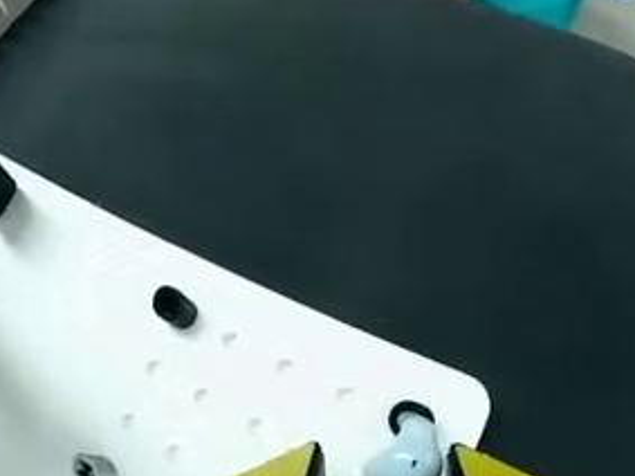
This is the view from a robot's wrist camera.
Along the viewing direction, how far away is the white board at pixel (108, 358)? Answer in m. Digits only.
0.147

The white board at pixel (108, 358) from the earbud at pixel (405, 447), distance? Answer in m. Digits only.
0.106

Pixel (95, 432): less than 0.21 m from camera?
yep

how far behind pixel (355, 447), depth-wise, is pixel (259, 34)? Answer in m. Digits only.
0.100

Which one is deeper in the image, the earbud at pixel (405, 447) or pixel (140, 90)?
pixel (140, 90)

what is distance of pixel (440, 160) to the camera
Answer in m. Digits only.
0.172

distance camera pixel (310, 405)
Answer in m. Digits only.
0.131

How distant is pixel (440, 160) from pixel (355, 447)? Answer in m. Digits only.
0.107

